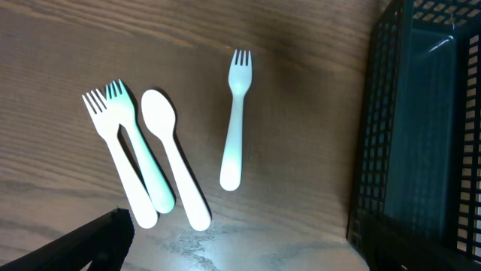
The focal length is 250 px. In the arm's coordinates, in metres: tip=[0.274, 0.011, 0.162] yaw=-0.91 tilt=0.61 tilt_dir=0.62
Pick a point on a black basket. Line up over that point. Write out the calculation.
Black basket: pixel (416, 188)
Going straight down, the gripper lands at: (236, 191)
Offset right in the image ~ 0.199 m
Offset up in the image ~ 0.005 m
Image right, in the arm's axes = (cos(yaw), sin(yaw)) = (cos(-0.91), sin(-0.91)) = (0.614, -0.790)
Image up, in the arm's axes = (-sin(yaw), cos(yaw)) = (0.790, 0.614)
Move = offset right * image right + offset up * image up = 0.199 * (0.614, -0.790) + 0.005 * (0.790, 0.614) = (0.126, -0.154) m
Target = tip + move = (0.274, 0.011) + (0.126, -0.154) = (0.400, -0.143) m
Distance to move = sqrt(0.126**2 + (-0.154)**2) = 0.199 m
Lined up already (within 0.02 m)? 0.199 >= 0.02, so no
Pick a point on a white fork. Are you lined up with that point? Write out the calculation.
White fork: pixel (144, 211)
Going straight down, the gripper lands at: (236, 191)
Offset right in the image ~ -0.096 m
Offset up in the image ~ -0.021 m
Image right, in the arm's axes = (cos(yaw), sin(yaw)) = (cos(-0.91), sin(-0.91)) = (0.614, -0.790)
Image up, in the arm's axes = (-sin(yaw), cos(yaw)) = (0.790, 0.614)
Move = offset right * image right + offset up * image up = -0.096 * (0.614, -0.790) + (-0.021) * (0.790, 0.614) = (-0.076, 0.063) m
Target = tip + move = (0.274, 0.011) + (-0.076, 0.063) = (0.198, 0.074) m
Distance to move = sqrt((-0.076)**2 + 0.063**2) = 0.099 m
Lined up (within 0.02 m)? 0.099 >= 0.02, so no
